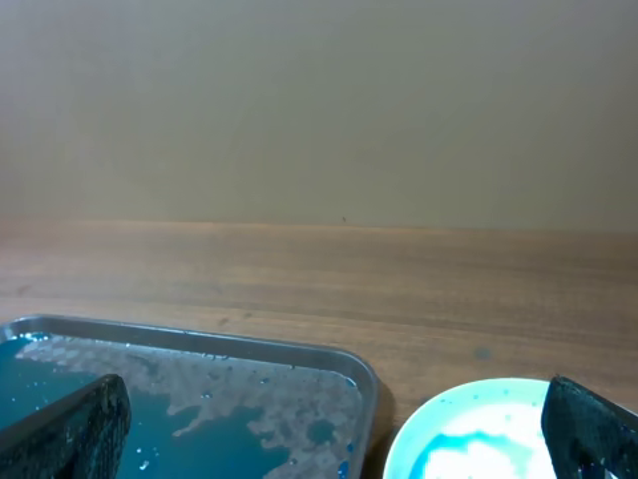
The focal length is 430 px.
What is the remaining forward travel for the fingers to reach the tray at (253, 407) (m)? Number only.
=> 0.176
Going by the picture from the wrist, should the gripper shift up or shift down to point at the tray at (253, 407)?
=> down
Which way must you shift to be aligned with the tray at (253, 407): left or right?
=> left
